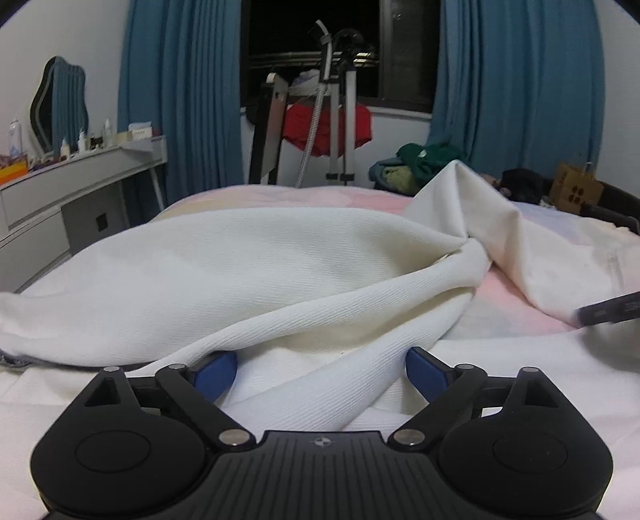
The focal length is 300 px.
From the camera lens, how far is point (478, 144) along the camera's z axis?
4.905 feet

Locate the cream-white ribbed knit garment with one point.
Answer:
[248,272]

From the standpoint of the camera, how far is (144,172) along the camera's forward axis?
5.391 ft

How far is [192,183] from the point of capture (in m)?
1.707

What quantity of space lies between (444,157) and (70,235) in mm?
2028

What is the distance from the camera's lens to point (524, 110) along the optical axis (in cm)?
134.8

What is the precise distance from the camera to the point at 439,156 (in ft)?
4.322

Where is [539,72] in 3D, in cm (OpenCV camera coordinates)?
(135.9, -130.0, 117.0)

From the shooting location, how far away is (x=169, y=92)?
142.9 centimetres

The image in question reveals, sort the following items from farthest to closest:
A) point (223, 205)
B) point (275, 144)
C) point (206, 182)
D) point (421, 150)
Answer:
point (206, 182) → point (421, 150) → point (275, 144) → point (223, 205)

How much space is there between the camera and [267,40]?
5.143ft

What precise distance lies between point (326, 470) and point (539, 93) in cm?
217.4

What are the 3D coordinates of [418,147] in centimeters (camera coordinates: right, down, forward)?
(48.1, -66.2, 136.7)

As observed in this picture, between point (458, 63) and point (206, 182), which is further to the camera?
point (206, 182)

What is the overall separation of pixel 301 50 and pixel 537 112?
1.629m

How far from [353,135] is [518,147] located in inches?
48.29

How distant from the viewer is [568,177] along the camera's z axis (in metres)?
1.275

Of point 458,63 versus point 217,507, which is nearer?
point 217,507
